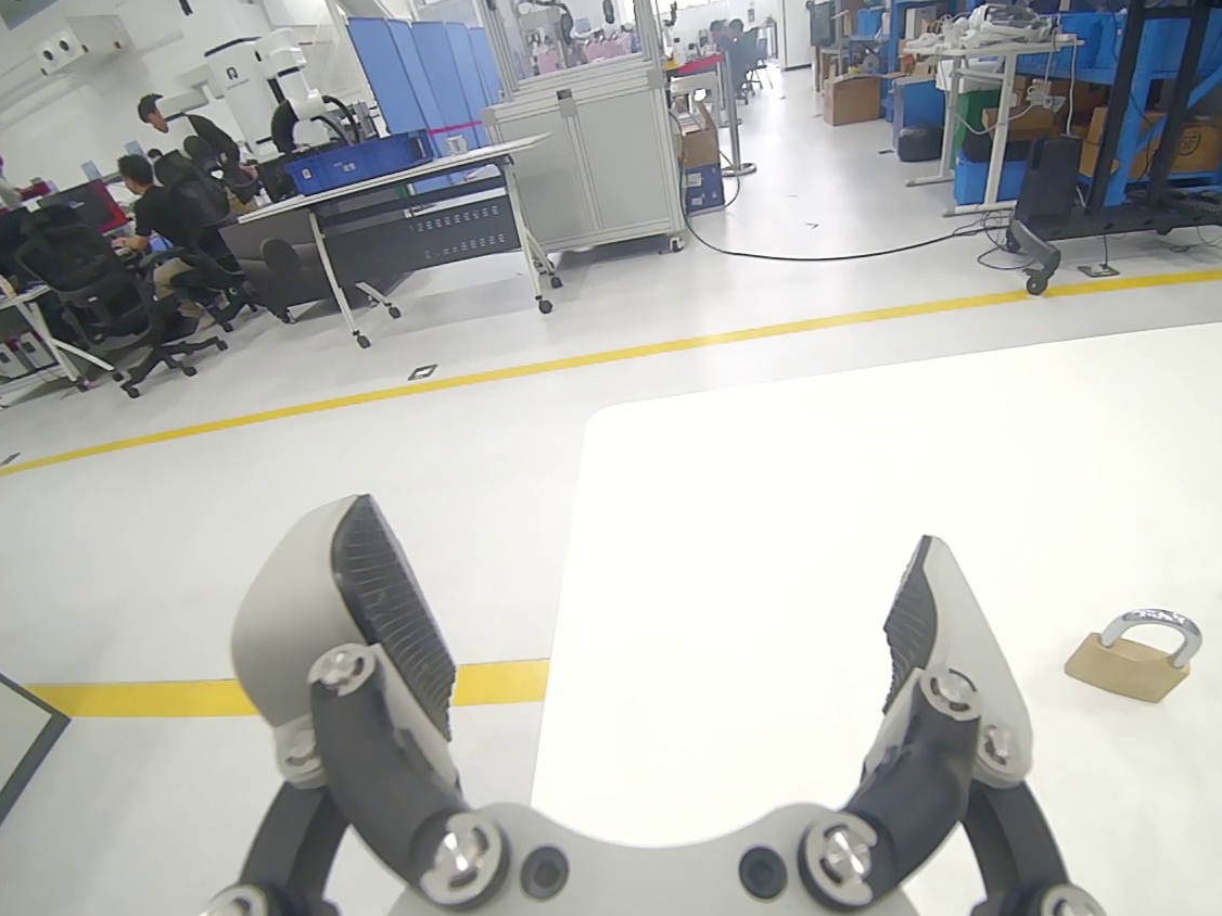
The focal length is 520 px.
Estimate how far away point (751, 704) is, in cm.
29.5
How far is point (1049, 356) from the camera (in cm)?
47.1
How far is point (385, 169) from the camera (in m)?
2.262
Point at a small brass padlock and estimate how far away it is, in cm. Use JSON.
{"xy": [1116, 663], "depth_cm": 25.2}
